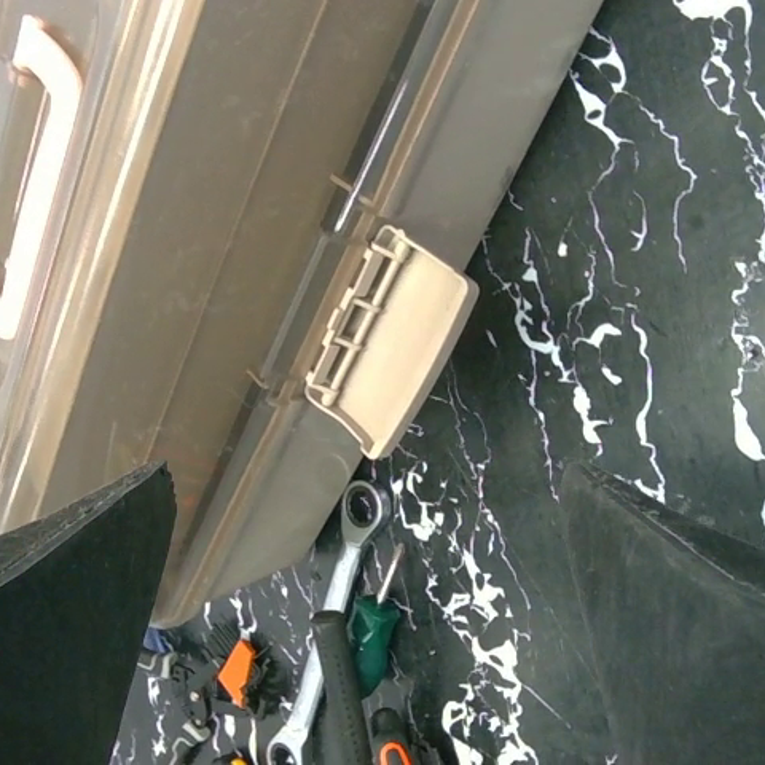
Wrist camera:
### how far sideways is the latch from the tool tip
I need it in cm.
Right 0.9 cm.

### how far till the fingertips are even with the latch
I need it in cm.
12.8 cm.

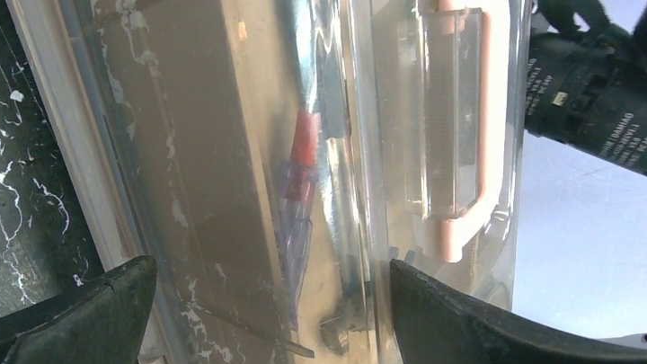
### how far sideways is the black arm housing at pixel 602,100 from the tool tip
I need it in cm.
Right 17.7 cm.

### how far till the fingertips are even with the black arm housing at pixel 602,100
I need it in cm.
9.7 cm.

